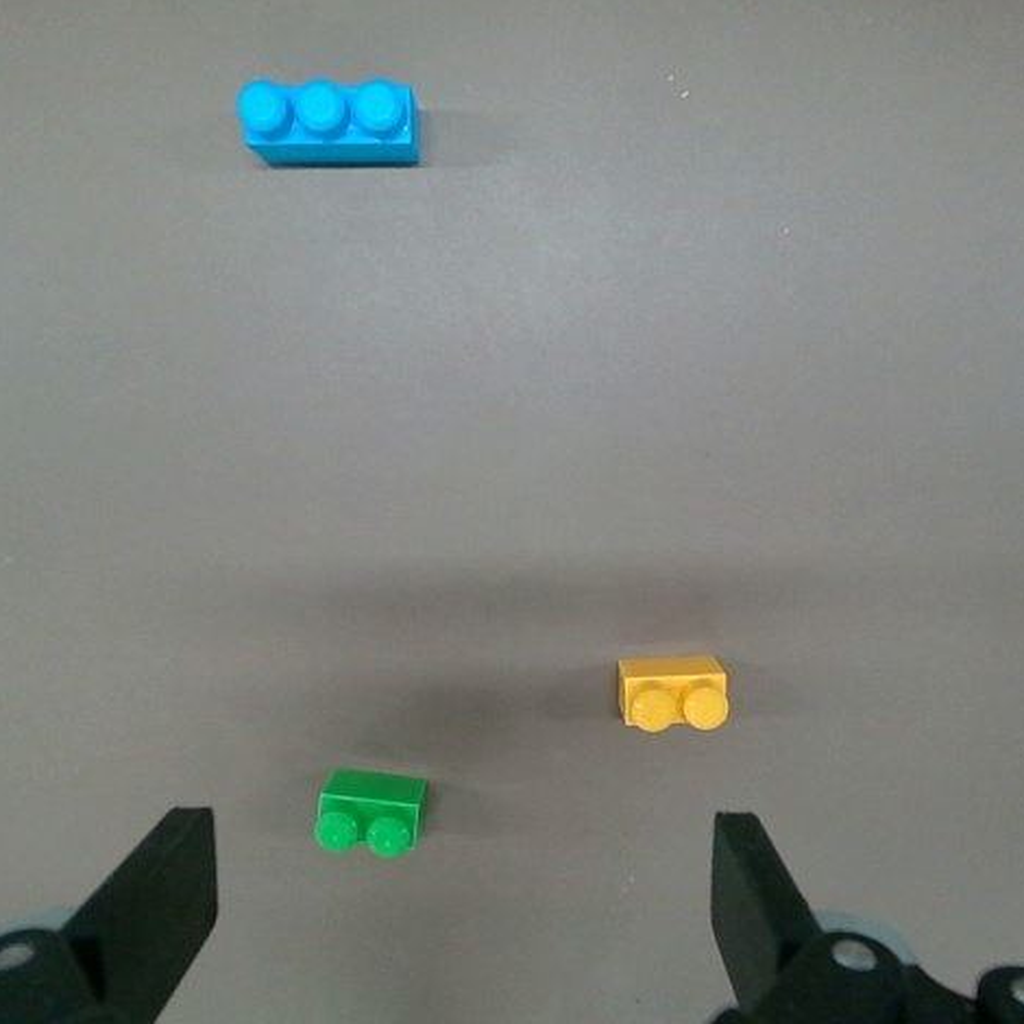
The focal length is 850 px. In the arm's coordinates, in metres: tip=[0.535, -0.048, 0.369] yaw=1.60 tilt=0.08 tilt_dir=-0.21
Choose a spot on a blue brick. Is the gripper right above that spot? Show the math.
Blue brick: pixel (327, 125)
Spot straight below the gripper: (515, 511)
Gap right in the picture ≈ -0.096 m
Gap up in the picture ≈ 0.225 m
Picture right, in the arm's axes = (cos(yaw), sin(yaw)) = (cos(1.60), sin(1.60)) = (-0.029, 1.000)
Picture up, in the arm's axes = (-sin(yaw), cos(yaw)) = (-1.000, -0.029)
Move = gap right × picture right + gap up × picture up = -0.096 × (-0.029, 1.000) + 0.225 × (-1.000, -0.029) = (-0.222, -0.103) m
New position = tip + move = (0.535, -0.048) + (-0.222, -0.103) = (0.313, -0.151) m
Distance to move = √((-0.222)² + (-0.103)²) = 0.245 m
Lined up (within 0.02 m)? 0.245 ≥ 0.02, so no
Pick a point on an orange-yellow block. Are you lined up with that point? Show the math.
Orange-yellow block: pixel (667, 691)
Spot straight below the gripper: (515, 511)
Gap right in the picture ≈ 0.090 m
Gap up in the picture ≈ -0.104 m
Picture right, in the arm's axes = (cos(yaw), sin(yaw)) = (cos(1.60), sin(1.60)) = (-0.029, 1.000)
Picture up, in the arm's axes = (-sin(yaw), cos(yaw)) = (-1.000, -0.029)
Move = gap right × picture right + gap up × picture up = 0.090 × (-0.029, 1.000) + (-0.104) × (-1.000, -0.029) = (0.101, 0.093) m
New position = tip + move = (0.535, -0.048) + (0.101, 0.093) = (0.636, 0.045) m
Distance to move = √(0.101² + 0.093²) = 0.137 m
Lined up (within 0.02 m)? 0.137 ≥ 0.02, so no
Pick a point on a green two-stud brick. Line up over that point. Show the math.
Green two-stud brick: pixel (367, 807)
Spot straight below the gripper: (515, 511)
Gap right in the picture ≈ -0.096 m
Gap up in the picture ≈ -0.177 m
Picture right, in the arm's axes = (cos(yaw), sin(yaw)) = (cos(1.60), sin(1.60)) = (-0.029, 1.000)
Picture up, in the arm's axes = (-sin(yaw), cos(yaw)) = (-1.000, -0.029)
Move = gap right × picture right + gap up × picture up = -0.096 × (-0.029, 1.000) + (-0.177) × (-1.000, -0.029) = (0.180, -0.091) m
New position = tip + move = (0.535, -0.048) + (0.180, -0.091) = (0.715, -0.139) m
Distance to move = √(0.180² + (-0.091)²) = 0.202 m
Lined up before the move (within 0.02 m)? 0.202 ≥ 0.02, so no
